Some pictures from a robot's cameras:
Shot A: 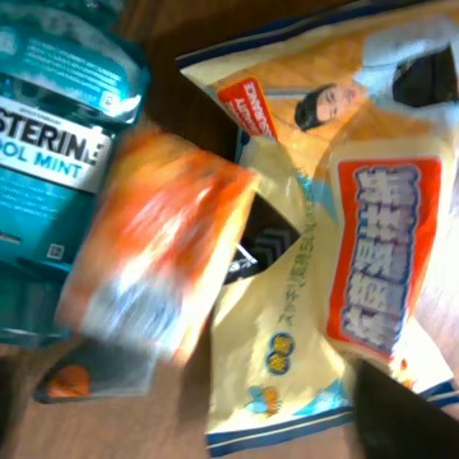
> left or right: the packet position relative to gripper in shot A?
left
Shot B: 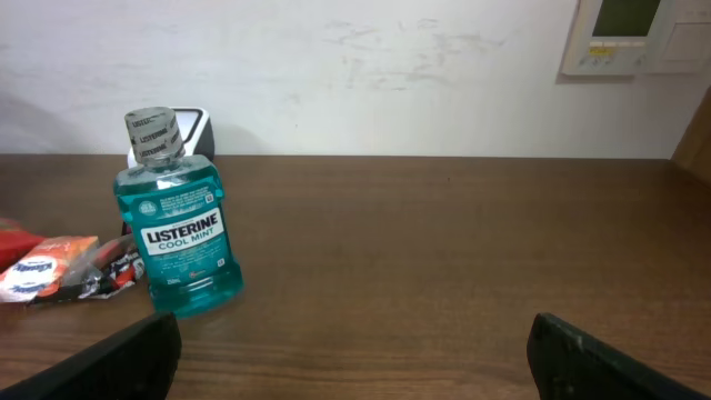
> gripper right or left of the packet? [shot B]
right
